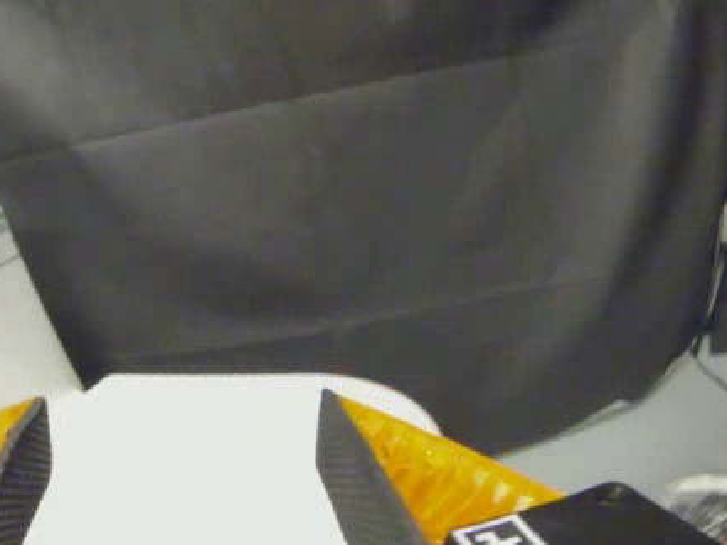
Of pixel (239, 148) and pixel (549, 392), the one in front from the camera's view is pixel (239, 148).
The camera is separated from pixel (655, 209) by 0.844 m.
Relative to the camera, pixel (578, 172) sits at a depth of 0.807 m.
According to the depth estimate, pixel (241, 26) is 0.648 m from the camera.
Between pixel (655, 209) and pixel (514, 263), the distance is 0.287 m.
